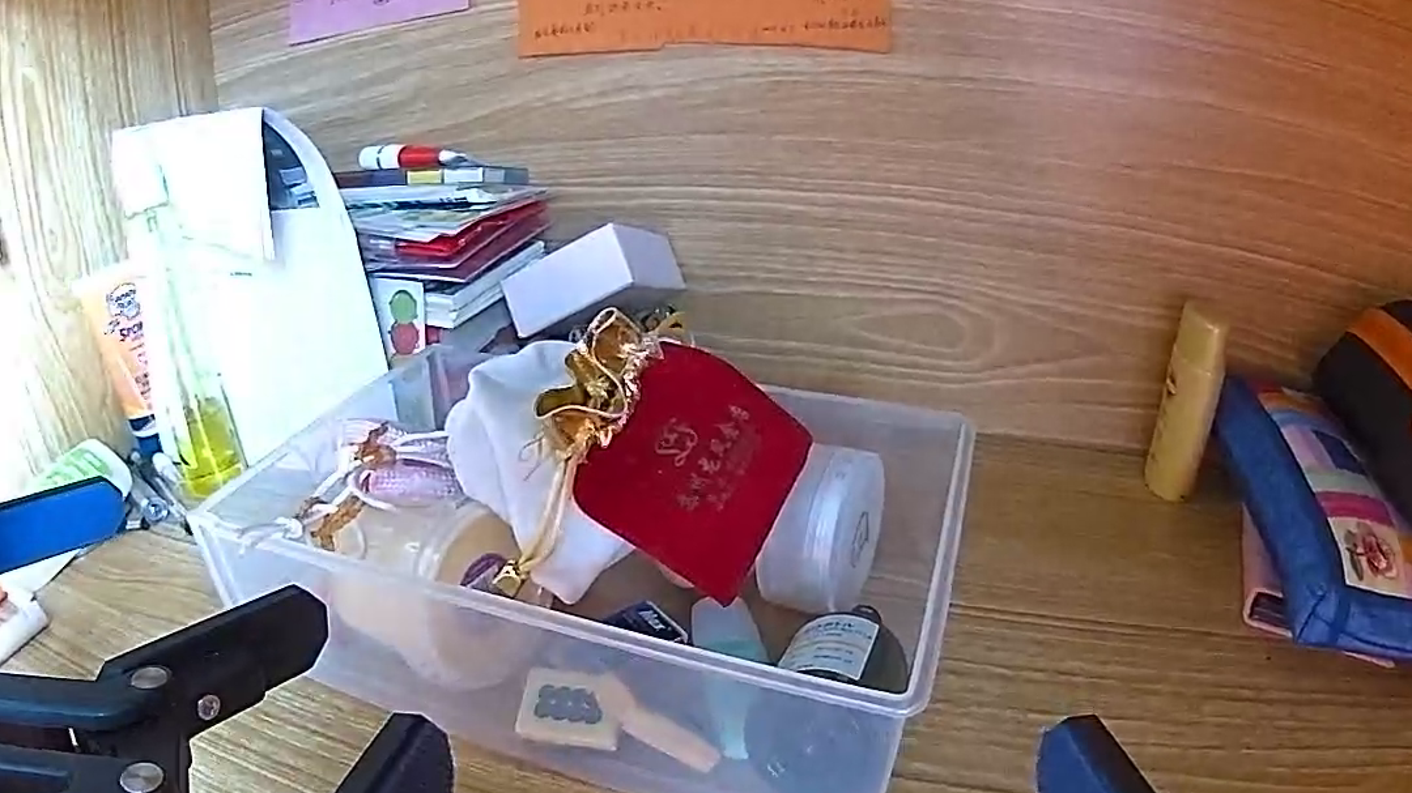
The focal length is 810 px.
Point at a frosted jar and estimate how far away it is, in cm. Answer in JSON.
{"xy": [825, 529], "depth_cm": 27.1}
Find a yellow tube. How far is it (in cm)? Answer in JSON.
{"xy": [1185, 403], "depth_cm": 35.6}
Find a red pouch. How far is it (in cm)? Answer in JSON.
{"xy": [693, 463], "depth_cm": 25.9}
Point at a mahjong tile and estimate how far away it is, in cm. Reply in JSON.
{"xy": [566, 708], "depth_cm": 22.6}
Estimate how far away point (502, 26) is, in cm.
38.7
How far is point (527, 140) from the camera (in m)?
0.42
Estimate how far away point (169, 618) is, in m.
0.31
